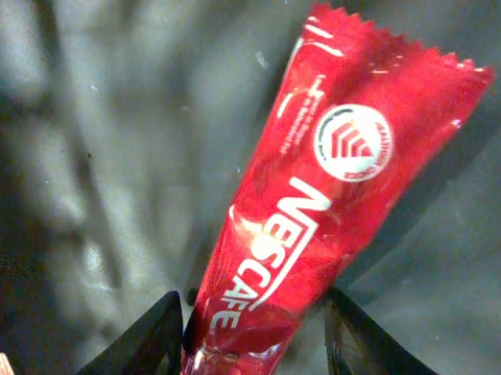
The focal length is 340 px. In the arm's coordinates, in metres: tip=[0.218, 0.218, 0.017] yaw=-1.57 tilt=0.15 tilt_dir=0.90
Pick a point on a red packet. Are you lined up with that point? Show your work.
Red packet: at (378, 98)
Going straight down, the gripper lands at: (252, 307)
Error right in the picture: about 0.024 m
Error up in the picture: about 0.059 m
Picture right, in the arm's axes = (cos(yaw), sin(yaw)) = (cos(-1.57), sin(-1.57)) = (0.001, -1.000)
Picture up, in the arm's axes = (-sin(yaw), cos(yaw)) = (1.000, 0.001)
Move = error right * picture right + error up * picture up = 0.024 * (0.001, -1.000) + 0.059 * (1.000, 0.001) = (0.059, -0.024) m
New position = tip + move = (0.218, 0.218) + (0.059, -0.024) = (0.277, 0.194) m
Length of the move = sqrt(0.059^2 + (-0.024)^2) = 0.064 m
Lined up (within 0.02 m)? 0.064 >= 0.02, so no
